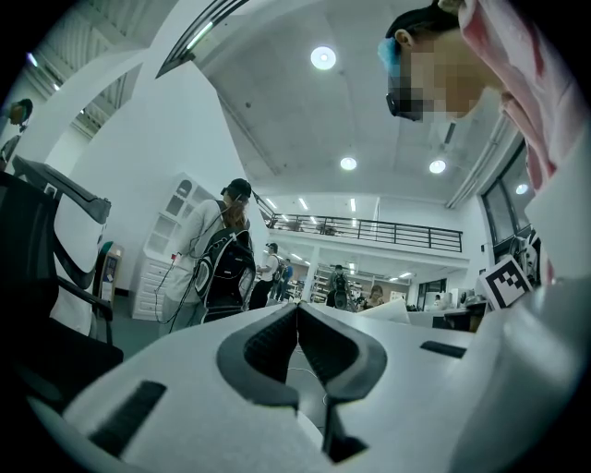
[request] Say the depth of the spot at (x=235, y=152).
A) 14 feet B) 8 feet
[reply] B)
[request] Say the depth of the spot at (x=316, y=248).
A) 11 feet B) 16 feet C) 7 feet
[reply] B)
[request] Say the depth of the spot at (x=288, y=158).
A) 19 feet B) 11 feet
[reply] A)
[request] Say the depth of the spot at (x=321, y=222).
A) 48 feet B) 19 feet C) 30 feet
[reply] B)
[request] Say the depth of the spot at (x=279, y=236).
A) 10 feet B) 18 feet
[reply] B)
